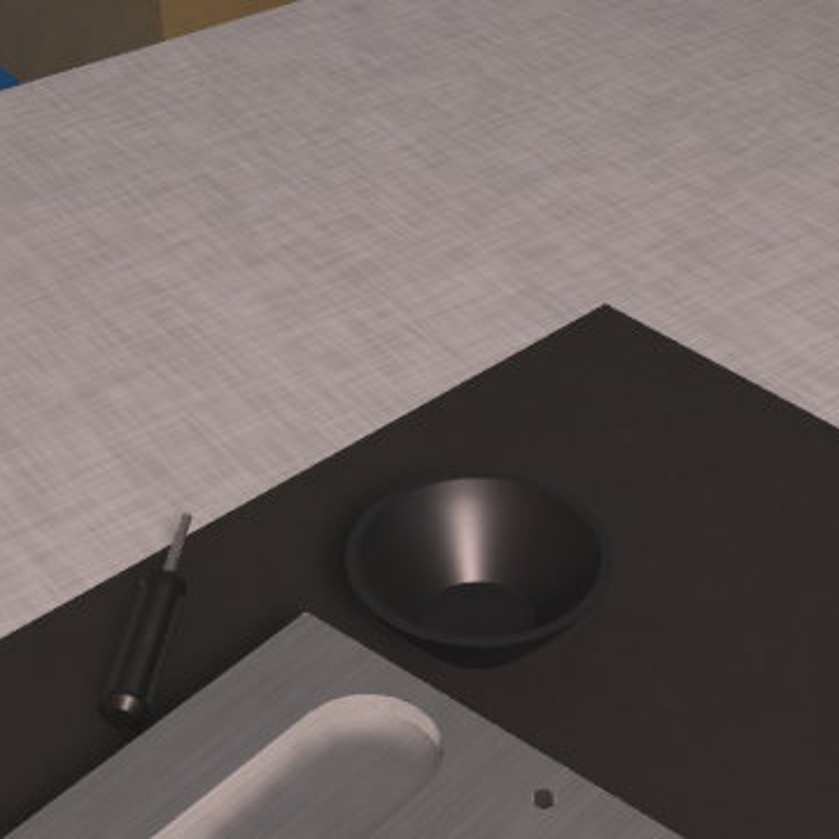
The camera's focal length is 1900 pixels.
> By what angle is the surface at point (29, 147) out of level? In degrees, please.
0°
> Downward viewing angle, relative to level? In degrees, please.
36°
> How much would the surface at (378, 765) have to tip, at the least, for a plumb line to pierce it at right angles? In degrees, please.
0°
